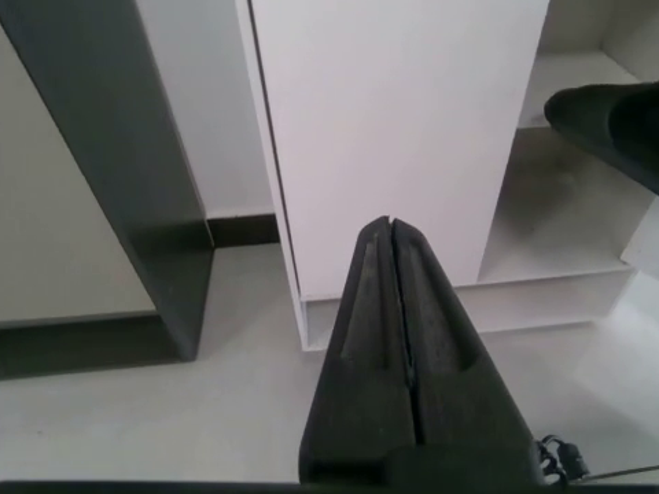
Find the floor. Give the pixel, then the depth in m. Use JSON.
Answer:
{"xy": [191, 413], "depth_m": 0.588}

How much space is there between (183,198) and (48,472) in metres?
0.383

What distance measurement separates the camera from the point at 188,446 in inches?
21.99

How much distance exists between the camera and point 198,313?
26.62 inches

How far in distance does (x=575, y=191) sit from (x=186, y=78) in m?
0.574

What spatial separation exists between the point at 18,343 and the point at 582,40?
2.843 ft

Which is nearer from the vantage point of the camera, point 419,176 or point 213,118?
point 419,176

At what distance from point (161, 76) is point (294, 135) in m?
0.314

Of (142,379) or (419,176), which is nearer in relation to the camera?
(419,176)

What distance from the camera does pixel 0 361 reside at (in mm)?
629

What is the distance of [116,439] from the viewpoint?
1.879ft

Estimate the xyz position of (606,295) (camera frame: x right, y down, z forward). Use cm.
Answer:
(38.3, 6.7, 59.6)

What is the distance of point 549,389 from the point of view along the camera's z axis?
58.2 cm

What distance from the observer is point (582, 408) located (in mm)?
562

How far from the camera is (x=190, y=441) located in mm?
564

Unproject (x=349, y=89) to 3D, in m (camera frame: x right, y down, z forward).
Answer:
(0.017, -0.130, 0.373)

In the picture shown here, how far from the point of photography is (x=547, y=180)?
67.0 centimetres
